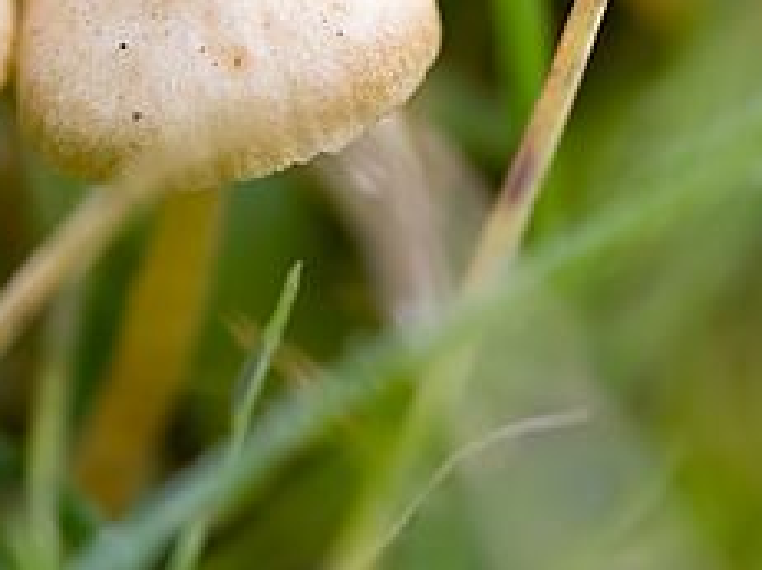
[INFO] pixel (691, 410) depth value: 6 in.
[INFO] nearer to lens (the small white mushroom at (209, 90) / the mushroom stem at (150, 350)): The small white mushroom.
[INFO] camera range to pixel (470, 518): 6 in.
[INFO] depth at pixel (315, 41): 5 in.
[INFO] pixel (489, 548) z-depth: 6 in.
